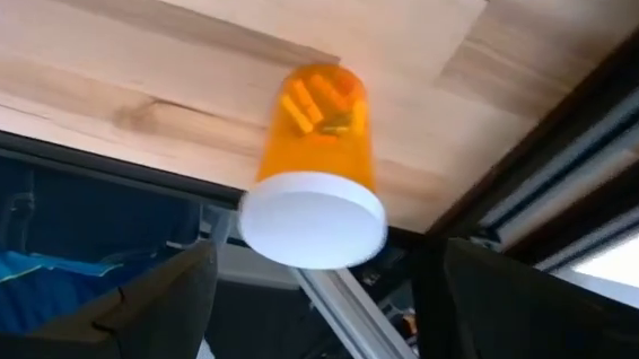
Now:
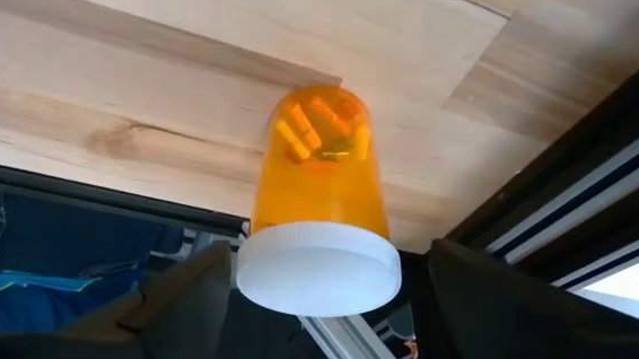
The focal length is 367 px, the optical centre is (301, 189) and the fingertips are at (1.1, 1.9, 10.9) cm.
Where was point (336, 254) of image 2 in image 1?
[326, 200]
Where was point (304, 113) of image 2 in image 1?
[306, 88]
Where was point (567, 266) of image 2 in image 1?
[558, 245]
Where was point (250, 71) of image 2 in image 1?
[257, 51]
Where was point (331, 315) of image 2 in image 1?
[321, 268]
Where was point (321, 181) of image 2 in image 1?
[322, 154]
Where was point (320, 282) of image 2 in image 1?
[314, 231]
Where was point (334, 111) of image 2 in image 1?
[333, 87]
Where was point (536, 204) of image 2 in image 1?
[526, 180]
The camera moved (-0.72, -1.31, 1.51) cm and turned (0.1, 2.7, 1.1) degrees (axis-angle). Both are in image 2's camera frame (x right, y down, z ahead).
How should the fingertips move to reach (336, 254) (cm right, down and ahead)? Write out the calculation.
In image 1: (326, 200)
Lens distortion: small
With the camera's turn undone = (326, 200) rotated by (-0.1, -2.7, -1.1) degrees = (309, 200)
Disparity in y = 200 - 254 = -54 px
Pixels from centre = 200 - 189 = 11 px
Depth = (focal length * move down - pixels from centre * move ahead) / disparity = (367 * (-1.31) - 11 * 1.51) / (-54) = (-480.77 - 16.61) / (-54) = -497.38 / (-54) = 9.2 cm
Right of the camera = (x - centre x) * depth / focal length = (336 - 301) * 9.2 / 367 = 0.9 cm
Down from the camera = (y - centre y) * depth / focal length = (254 - 189) * 9.2 / 367 = 1.6 cm
Offset = (right, down, depth) - fingertips = (0.9, 1.6, 9.2) - (1.1, 1.9, 10.9) = (-0.2, -0.3, -1.7) cm
Between the fingers? yes
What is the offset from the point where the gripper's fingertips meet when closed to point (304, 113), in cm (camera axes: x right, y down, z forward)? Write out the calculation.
In image 1: (306, 88)
Lens distortion: small
With the camera's turn undone = (306, 88) rotated by (-0.1, -2.7, -1.1) degrees = (287, 89)
Disparity in y = 89 - 113 = -24 px
Pixels from centre = 89 - 189 = -100 px
Depth = (focal length * move down - pixels from centre * move ahead) / disparity = (367 * (-1.31) - (-100) * 1.51) / (-24) = (-480.77 - (-151)) / (-24) = -329.77 / (-24) = 13.7 cm
Right of the camera = (x - centre x) * depth / focal length = (304 - 301) * 13.7 / 367 = 0.1 cm
Down from the camera = (y - centre y) * depth / focal length = (113 - 189) * 13.7 / 367 = -2.8 cm
Offset = (right, down, depth) - fingertips = (0.1, -2.8, 13.7) - (1.1, 1.9, 10.9) = (-1.0, -4.7, 2.8) cm
Between the fingers? no
